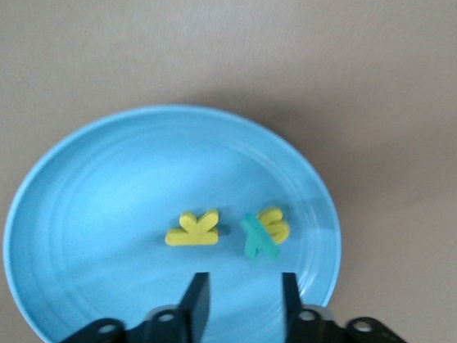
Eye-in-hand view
How far away along the pointing direction is the blue plate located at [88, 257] from the gripper fingertips (millimetres)? Answer: 33 mm
Looking at the image, how far left or right of the fingertips is the blue plate (millimetres)? Answer: left by 100 mm
